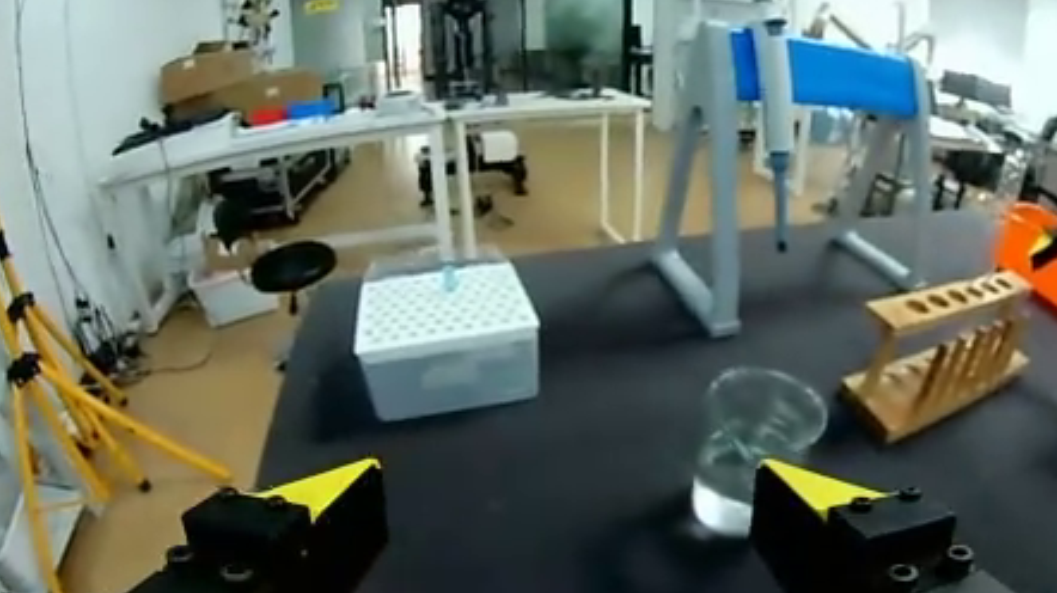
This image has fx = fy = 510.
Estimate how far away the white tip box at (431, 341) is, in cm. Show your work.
Real span ≈ 12.5 cm
Endpoints: (357, 353), (537, 326)
Span in the image = √((537 − 357)² + (353 − 326)²) = 182 px
Distance = focal length × real span / span in the image = 510 × 12.5 / 182 = 35.0 cm
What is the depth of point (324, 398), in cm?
36.8
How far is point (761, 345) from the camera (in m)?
0.433
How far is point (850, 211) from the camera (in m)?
0.608
